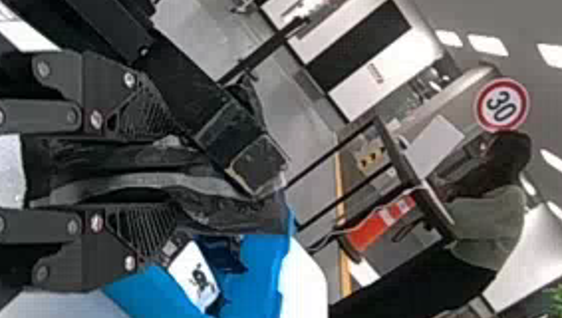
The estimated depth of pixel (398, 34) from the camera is 6.30 metres.
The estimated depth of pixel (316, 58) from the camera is 6.45 metres.
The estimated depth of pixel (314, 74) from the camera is 6.50 metres.
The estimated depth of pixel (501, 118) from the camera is 3.23 metres.
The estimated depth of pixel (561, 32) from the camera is 3.45 metres.
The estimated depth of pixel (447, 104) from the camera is 4.86 metres.
